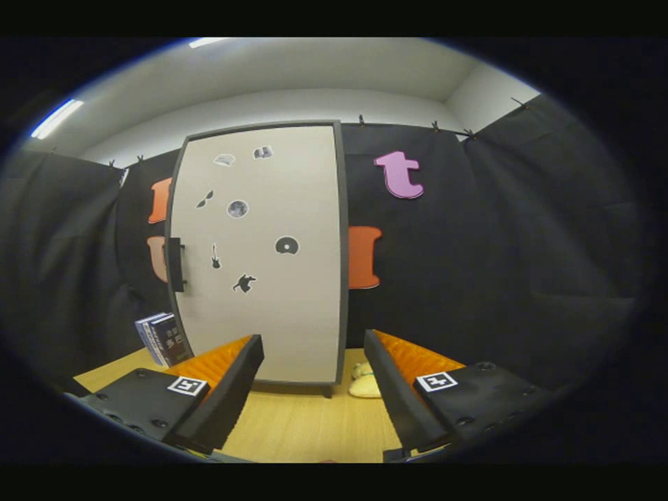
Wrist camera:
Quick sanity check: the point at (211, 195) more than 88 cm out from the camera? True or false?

false

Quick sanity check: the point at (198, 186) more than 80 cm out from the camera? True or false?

false

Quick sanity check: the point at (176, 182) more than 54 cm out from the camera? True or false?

false

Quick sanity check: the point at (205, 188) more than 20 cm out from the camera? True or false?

true

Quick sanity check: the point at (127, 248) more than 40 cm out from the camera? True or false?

true

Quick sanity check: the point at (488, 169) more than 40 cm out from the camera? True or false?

true

